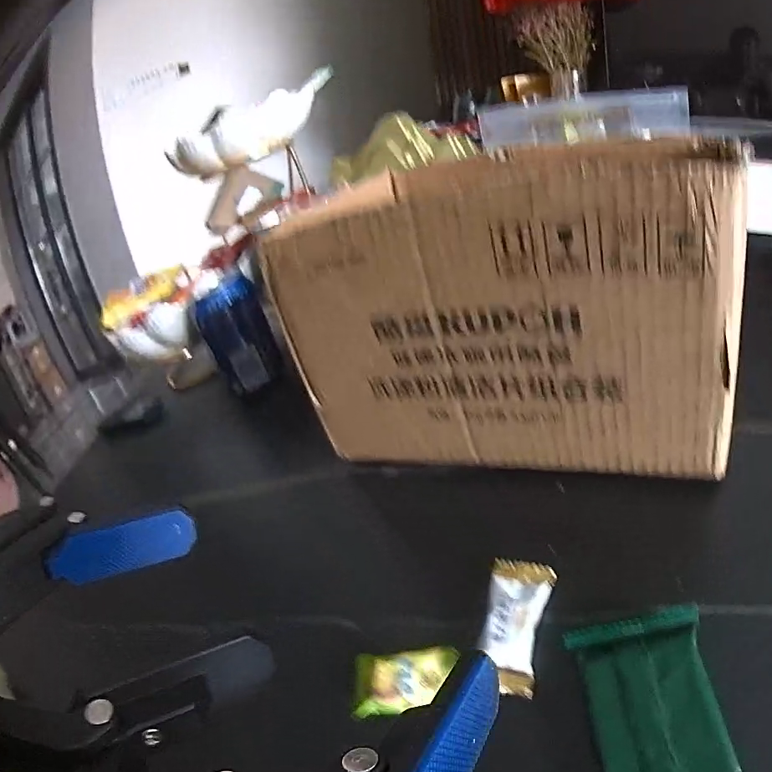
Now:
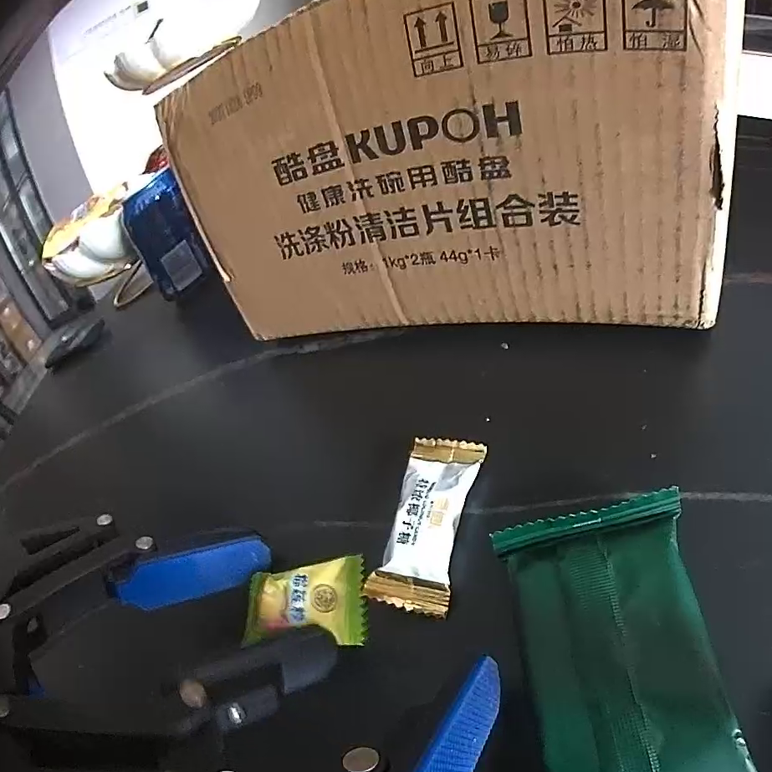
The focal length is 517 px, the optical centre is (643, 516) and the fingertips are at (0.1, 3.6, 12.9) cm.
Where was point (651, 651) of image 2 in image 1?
[679, 717]
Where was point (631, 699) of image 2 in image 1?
[665, 748]
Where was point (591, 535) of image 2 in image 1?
[636, 638]
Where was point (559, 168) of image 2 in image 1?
[608, 359]
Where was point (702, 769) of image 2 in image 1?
out of view
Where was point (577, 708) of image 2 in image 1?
[629, 755]
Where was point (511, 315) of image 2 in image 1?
[566, 464]
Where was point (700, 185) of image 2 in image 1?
[713, 374]
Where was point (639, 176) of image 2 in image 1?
[669, 368]
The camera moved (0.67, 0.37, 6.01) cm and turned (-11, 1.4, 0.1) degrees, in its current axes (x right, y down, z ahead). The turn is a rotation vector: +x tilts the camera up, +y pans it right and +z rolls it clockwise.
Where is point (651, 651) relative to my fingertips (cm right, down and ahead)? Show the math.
Match in image 1: (679, 717)
Lens distortion: too large to triangulate
Depth ≈ 12.3 cm
Right of the camera = (x - centre x) × depth / focal length = (651 - 643) × 12.3 / 517 = 0.2 cm
Down from the camera = (y - centre y) × depth / focal length = (651 - 516) × 12.3 / 517 = 3.2 cm
Offset = (right, down, depth) - fingertips = (0.2, 3.2, 12.3) - (0.1, 3.6, 12.9) = (0.1, -0.4, -0.6) cm
Between the fingers? yes
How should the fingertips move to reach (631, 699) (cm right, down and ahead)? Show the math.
Match in image 1: (665, 748)
Lens distortion: too large to triangulate
Depth ≈ 11.7 cm
Right of the camera ≈ -0.3 cm
Down from the camera ≈ 4.3 cm
Offset = (right, down, depth) - fingertips = (-0.3, 4.3, 11.7) - (0.1, 3.6, 12.9) = (-0.4, 0.7, -1.2) cm
Between the fingers? yes
